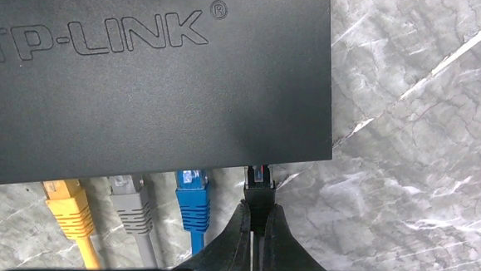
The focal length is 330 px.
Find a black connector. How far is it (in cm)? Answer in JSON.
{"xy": [259, 189], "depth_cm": 13.4}
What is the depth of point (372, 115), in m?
0.142
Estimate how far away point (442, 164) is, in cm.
15.0
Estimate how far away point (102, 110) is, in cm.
11.5
